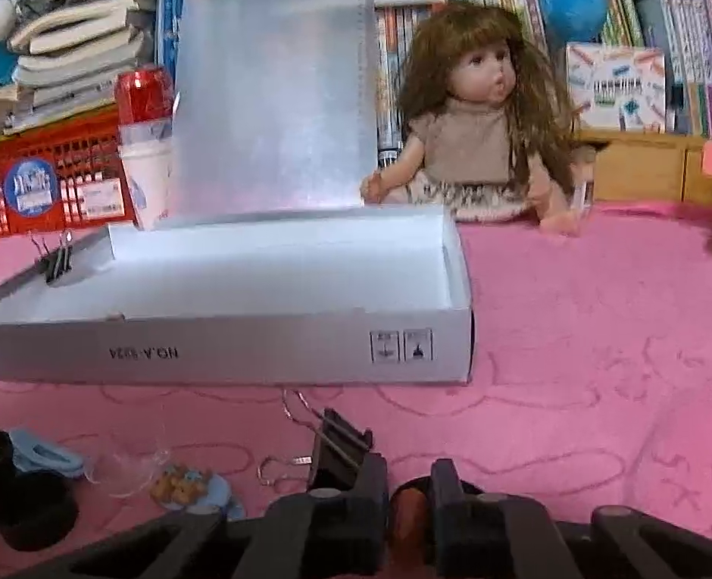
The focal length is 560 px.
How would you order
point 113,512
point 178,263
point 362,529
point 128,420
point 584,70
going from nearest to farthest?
point 362,529
point 113,512
point 128,420
point 178,263
point 584,70

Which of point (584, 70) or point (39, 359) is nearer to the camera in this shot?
point (39, 359)

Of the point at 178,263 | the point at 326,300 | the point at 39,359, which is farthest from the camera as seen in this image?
the point at 178,263

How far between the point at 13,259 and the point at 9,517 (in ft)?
1.588

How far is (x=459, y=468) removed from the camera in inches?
7.62

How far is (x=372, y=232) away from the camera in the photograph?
45.3 centimetres

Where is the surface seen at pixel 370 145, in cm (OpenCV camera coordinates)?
(1.4, -14.9, 57.5)

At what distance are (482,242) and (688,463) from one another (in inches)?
12.09

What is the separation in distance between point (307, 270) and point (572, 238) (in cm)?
23.7

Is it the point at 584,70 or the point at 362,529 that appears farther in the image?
the point at 584,70

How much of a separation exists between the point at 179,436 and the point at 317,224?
26.5cm

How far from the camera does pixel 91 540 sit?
0.162 metres

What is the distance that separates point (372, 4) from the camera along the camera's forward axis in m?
0.579

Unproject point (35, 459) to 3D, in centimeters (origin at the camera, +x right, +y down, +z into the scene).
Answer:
(-12.5, 6.2, 18.6)

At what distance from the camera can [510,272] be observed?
0.394 m

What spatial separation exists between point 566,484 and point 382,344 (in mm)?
98

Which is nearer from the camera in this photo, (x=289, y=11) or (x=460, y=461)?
(x=460, y=461)

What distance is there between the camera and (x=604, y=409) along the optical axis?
0.219 metres

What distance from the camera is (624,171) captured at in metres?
0.571

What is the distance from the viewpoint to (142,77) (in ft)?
1.789

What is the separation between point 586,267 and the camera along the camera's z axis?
0.400 meters

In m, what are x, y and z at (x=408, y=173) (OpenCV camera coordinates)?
(0.052, -0.117, 0.560)

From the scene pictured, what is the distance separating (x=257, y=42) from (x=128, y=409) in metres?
0.479
